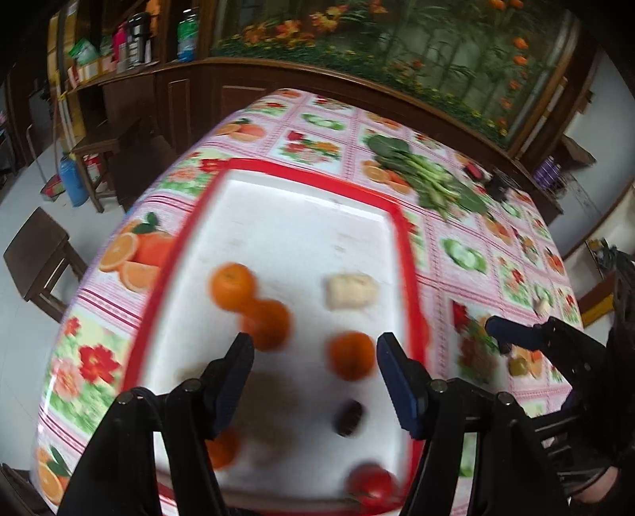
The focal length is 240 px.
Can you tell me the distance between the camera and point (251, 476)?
0.116 meters

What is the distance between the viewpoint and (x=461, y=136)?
974mm

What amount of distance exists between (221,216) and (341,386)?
0.186m

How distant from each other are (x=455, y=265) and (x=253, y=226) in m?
0.243

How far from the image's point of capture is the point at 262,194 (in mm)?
251

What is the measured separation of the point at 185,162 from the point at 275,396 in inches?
10.88

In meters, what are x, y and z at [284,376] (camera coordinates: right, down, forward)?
(-0.021, 0.073, 0.161)

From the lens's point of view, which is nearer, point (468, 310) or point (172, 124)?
point (468, 310)

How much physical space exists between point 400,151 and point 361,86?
2.731 feet

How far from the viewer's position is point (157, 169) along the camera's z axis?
2.129ft

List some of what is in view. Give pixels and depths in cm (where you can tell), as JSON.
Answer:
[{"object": "red-rimmed white tray", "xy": [401, 222], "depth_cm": 24.8}, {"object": "small dark fruit", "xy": [348, 417], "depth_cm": 14.5}, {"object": "red fruit", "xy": [371, 486]}]

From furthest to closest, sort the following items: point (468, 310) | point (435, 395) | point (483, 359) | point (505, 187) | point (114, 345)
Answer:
1. point (505, 187)
2. point (468, 310)
3. point (483, 359)
4. point (114, 345)
5. point (435, 395)

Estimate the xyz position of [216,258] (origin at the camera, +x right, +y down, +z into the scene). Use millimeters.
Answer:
(-84, -13, 198)

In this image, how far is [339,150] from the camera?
350 millimetres

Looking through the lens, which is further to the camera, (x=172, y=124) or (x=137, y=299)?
(x=172, y=124)

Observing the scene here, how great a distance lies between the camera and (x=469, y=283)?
260 millimetres

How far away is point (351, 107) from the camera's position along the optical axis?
1.538ft

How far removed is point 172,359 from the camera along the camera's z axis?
0.145 meters
